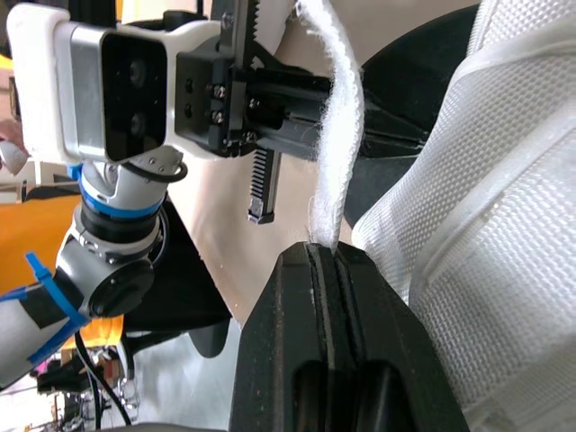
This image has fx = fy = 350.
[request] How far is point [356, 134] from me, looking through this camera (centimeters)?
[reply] 9.0 centimeters.
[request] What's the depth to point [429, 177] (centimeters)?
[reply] 9.0 centimeters.
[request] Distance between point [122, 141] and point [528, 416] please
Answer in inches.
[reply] 5.1 inches.
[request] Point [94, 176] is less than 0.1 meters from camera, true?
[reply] No.
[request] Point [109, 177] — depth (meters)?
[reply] 0.229 meters.
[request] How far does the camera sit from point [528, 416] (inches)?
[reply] 2.6 inches.
